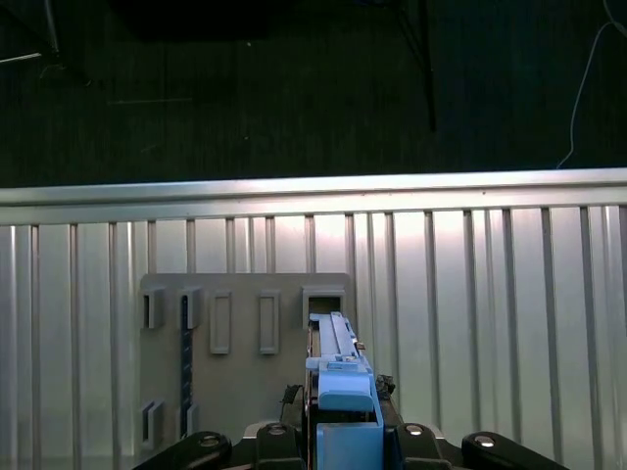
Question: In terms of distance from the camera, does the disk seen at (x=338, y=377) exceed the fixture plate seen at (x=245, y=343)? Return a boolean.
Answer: false

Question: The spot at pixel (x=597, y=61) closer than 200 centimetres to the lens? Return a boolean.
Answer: true

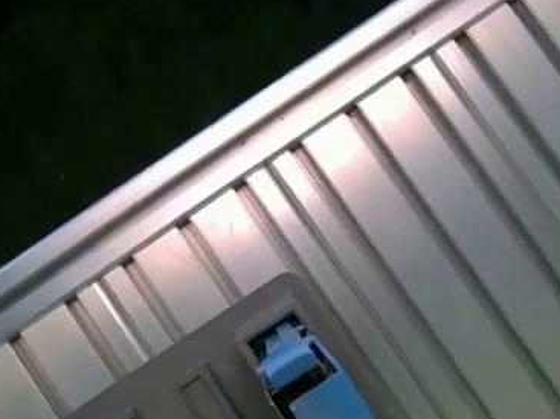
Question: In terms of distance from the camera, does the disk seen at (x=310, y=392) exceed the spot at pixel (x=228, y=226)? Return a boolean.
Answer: false

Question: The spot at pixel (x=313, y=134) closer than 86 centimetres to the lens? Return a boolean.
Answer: true

